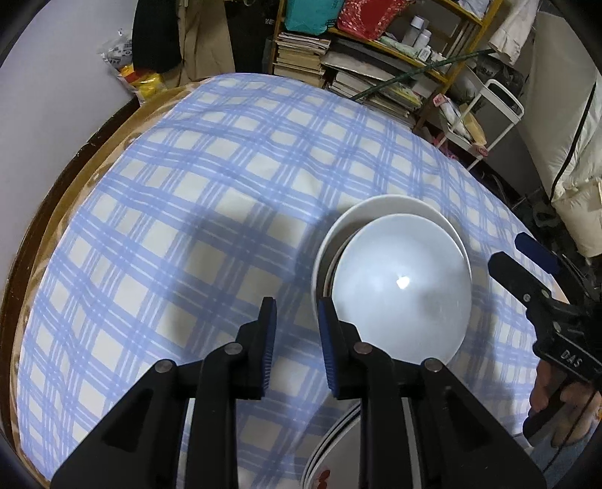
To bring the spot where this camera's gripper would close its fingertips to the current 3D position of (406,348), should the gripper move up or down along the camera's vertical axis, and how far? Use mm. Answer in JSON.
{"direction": "down", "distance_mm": 40}

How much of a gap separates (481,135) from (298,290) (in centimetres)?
86.5

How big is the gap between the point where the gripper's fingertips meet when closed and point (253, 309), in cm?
5.5

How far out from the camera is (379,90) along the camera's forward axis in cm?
72.4

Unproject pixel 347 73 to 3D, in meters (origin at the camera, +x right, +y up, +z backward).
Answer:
(0.191, 0.665, -0.705)

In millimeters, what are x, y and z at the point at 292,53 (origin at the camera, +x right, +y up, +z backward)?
(-21, 715, -652)

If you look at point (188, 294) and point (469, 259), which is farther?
point (469, 259)

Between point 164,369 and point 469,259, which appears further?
point 469,259

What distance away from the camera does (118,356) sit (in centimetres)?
13.5

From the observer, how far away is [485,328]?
206 mm

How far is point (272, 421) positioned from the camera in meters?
0.144

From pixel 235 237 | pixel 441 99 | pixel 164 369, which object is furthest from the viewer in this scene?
pixel 441 99

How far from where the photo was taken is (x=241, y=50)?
647 mm

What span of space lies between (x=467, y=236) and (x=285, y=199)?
0.827ft

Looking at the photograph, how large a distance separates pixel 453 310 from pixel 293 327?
0.413 ft

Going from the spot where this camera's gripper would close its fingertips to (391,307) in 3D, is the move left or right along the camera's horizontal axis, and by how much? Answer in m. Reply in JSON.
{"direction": "right", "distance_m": 0.068}

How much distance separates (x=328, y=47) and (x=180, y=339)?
100.0 cm

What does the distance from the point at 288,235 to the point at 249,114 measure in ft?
0.581

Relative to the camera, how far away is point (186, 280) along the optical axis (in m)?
0.171

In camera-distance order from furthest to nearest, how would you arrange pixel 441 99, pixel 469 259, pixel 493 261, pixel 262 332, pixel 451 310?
pixel 441 99 > pixel 469 259 > pixel 451 310 > pixel 493 261 > pixel 262 332

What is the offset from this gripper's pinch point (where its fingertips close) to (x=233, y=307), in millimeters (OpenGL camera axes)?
(-49, -13, -39)

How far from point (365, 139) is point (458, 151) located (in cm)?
118.8

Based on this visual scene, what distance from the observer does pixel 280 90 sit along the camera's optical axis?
0.298 metres

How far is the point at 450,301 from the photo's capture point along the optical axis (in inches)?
5.68

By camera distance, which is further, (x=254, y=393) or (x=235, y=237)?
(x=235, y=237)

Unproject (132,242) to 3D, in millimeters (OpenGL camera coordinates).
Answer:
(-152, 2, -174)

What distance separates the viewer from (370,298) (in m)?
0.154
